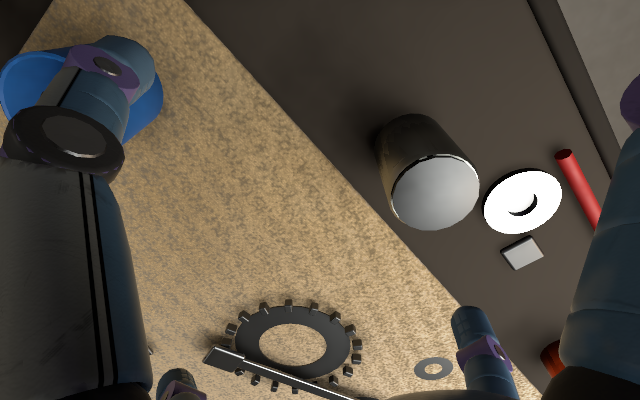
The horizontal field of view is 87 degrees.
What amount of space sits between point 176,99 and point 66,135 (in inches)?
10.46

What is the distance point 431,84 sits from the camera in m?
0.313

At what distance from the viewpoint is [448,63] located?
303 mm

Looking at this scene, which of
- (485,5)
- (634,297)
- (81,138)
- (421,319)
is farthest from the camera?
(421,319)

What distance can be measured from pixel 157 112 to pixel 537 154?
376 millimetres

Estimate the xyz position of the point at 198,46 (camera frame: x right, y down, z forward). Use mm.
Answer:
(-105, -132, 292)

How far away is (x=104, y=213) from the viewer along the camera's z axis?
0.068m

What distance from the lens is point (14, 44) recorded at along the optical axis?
0.301 m

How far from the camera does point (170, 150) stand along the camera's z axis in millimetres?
343

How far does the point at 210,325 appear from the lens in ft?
1.576

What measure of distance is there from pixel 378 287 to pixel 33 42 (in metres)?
0.432

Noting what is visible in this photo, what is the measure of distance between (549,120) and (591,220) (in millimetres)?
133

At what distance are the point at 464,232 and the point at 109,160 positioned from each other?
0.391 meters

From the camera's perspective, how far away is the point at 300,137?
1.093 ft

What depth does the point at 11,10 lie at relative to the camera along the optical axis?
28.7cm

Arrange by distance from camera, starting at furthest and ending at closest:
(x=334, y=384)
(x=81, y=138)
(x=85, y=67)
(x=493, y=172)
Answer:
(x=334, y=384) → (x=493, y=172) → (x=85, y=67) → (x=81, y=138)

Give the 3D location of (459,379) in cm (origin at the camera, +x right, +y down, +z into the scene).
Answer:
(22.1, 28.5, 53.7)

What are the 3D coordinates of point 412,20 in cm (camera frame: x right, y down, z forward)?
(7.8, -15.2, 28.6)

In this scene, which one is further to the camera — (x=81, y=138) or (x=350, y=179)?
(x=350, y=179)

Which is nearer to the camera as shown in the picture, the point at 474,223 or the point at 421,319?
the point at 474,223

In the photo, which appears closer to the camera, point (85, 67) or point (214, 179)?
point (85, 67)

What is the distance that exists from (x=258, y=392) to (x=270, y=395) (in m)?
0.021

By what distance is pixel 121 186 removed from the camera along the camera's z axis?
1.198ft
